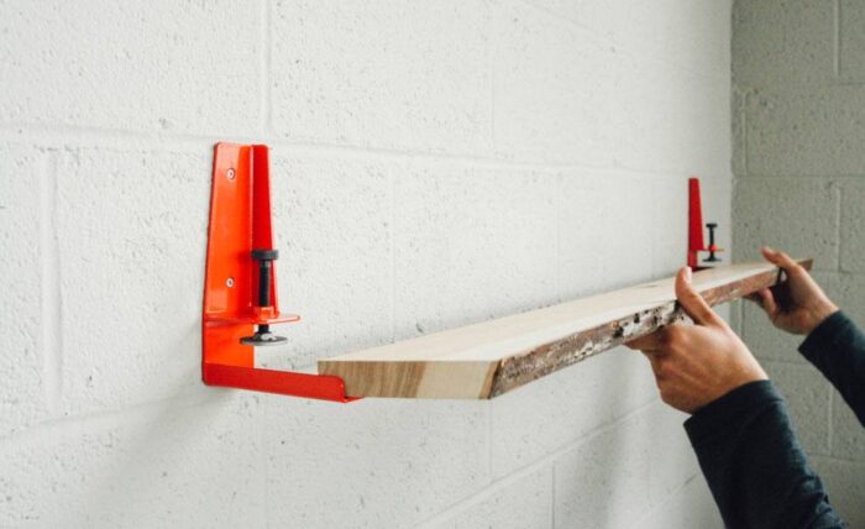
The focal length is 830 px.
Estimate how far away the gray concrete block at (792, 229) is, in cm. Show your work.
Edge pixels: (731, 222), (838, 222)
Physical size ≈ 25.2 cm
Size in the image = 838 - 731 = 107 px
Distance = focal length × physical size / size in the image = 830 × 25.2 / 107 = 195.5 cm
